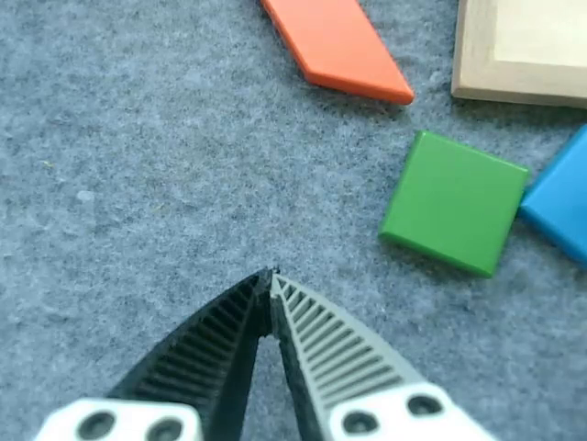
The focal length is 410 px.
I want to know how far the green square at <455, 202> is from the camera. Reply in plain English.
Somewhere near 12.4 cm.

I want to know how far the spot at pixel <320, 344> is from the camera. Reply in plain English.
Somewhere near 9.3 cm.

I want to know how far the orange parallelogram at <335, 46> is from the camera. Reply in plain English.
Somewhere near 13.1 cm.

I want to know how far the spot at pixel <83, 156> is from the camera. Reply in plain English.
Somewhere near 14.5 cm.

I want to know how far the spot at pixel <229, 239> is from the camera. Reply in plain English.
Somewhere near 13.8 cm.

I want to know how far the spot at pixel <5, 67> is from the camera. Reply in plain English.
Somewhere near 15.0 cm.

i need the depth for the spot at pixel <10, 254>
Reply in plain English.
The camera is 14.4 cm from the spot at pixel <10, 254>.

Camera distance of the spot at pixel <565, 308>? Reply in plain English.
Maybe 12.8 cm.

